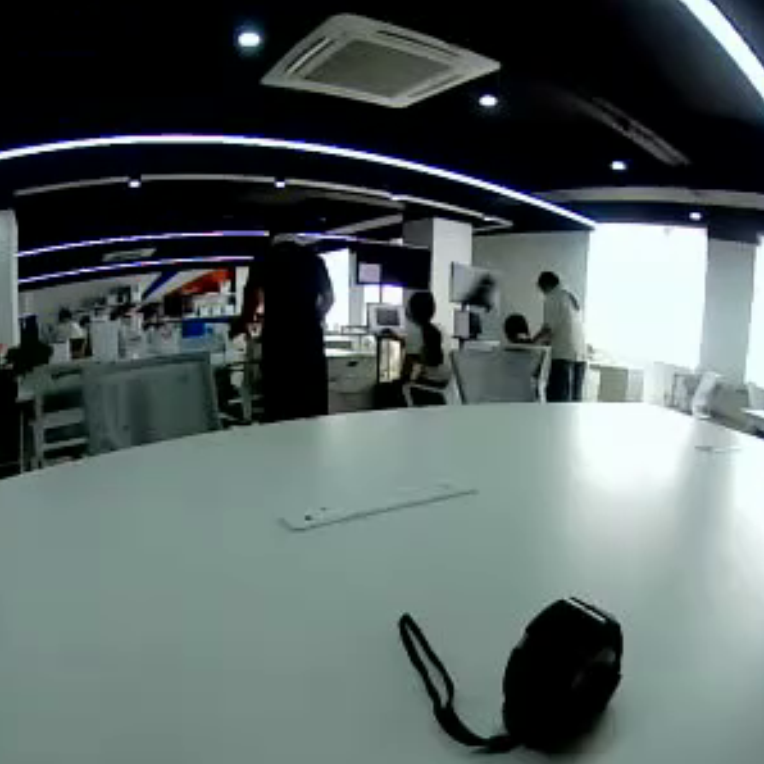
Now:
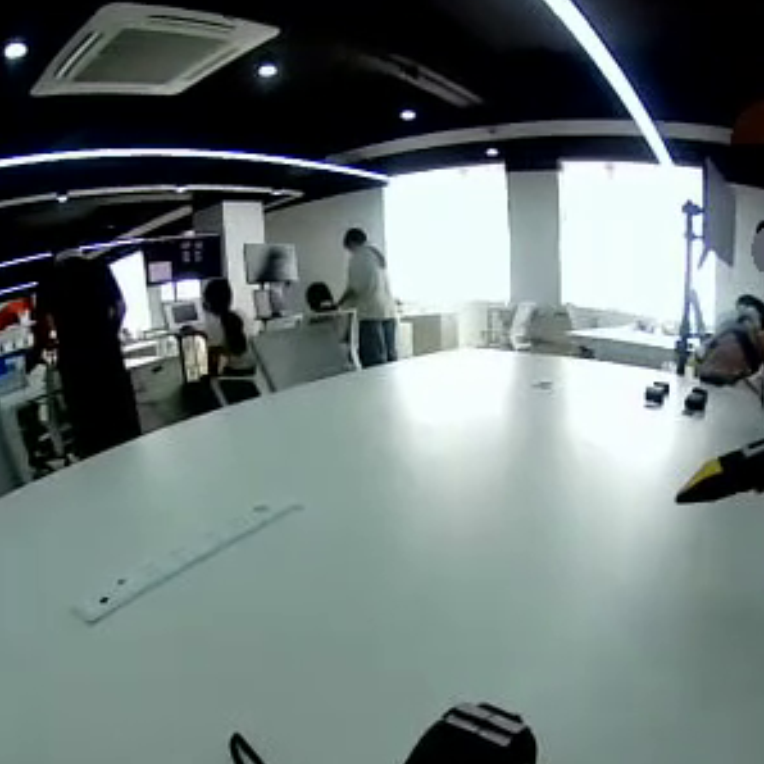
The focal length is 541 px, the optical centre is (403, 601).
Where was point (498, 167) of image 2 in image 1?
[700, 232]
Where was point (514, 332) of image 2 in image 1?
[695, 400]
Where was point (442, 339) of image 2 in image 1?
[626, 393]
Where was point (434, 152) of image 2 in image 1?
[640, 206]
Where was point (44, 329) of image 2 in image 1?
[253, 302]
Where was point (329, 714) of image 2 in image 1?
[477, 622]
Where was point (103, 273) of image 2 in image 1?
[317, 261]
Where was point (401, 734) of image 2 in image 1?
hidden
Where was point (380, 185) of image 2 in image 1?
[586, 230]
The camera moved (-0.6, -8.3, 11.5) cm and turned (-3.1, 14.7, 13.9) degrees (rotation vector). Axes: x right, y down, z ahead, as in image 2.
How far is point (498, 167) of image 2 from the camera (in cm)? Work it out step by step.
In image 1: (700, 232)
Lens distortion: too large to triangulate
Depth by eye ≈ 425.4 cm
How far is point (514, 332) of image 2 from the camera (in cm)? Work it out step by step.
In image 1: (695, 400)
Lens distortion: too large to triangulate
Depth by eye ≈ 487.3 cm
